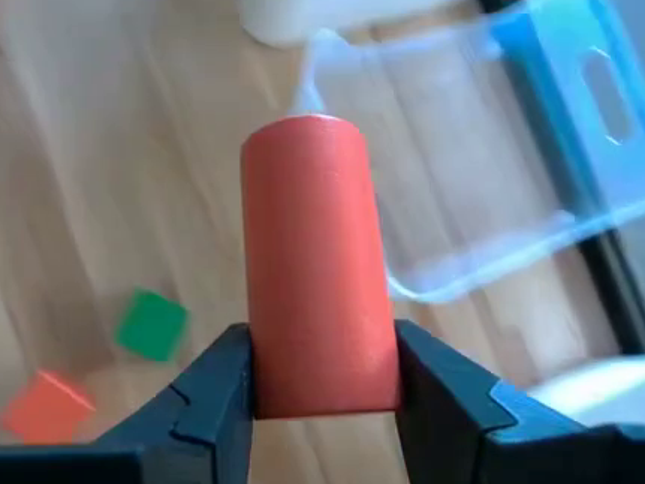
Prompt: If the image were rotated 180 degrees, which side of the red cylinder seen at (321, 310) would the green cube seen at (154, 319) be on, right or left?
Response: Right.

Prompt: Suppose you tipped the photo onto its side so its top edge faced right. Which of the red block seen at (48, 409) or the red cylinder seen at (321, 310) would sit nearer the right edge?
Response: The red cylinder.

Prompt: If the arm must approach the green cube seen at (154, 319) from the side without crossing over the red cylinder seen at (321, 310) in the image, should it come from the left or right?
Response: Left.

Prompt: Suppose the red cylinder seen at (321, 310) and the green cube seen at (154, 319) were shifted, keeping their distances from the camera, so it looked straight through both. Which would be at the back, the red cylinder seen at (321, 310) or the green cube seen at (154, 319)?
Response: The green cube.

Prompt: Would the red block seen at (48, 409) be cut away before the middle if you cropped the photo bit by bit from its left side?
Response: Yes.

